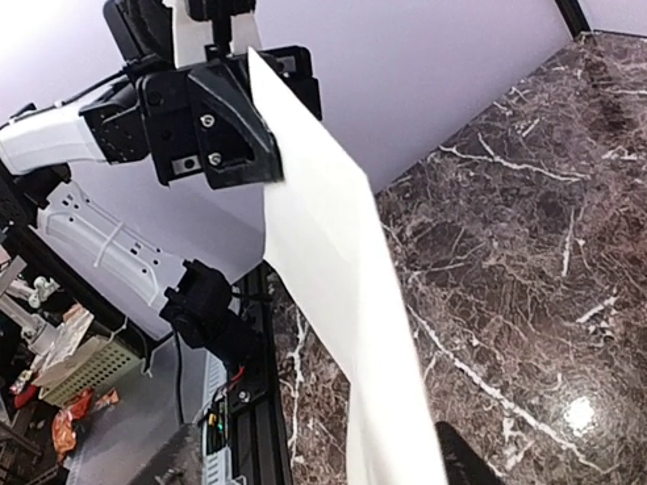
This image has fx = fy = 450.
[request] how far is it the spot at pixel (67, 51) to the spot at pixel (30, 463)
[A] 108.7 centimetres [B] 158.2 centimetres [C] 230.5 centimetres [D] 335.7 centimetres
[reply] [D]
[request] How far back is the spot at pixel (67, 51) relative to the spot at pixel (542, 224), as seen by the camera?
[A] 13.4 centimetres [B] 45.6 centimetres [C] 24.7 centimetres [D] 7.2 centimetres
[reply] [A]
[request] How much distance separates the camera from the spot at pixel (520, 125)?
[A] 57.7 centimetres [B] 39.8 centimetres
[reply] [A]
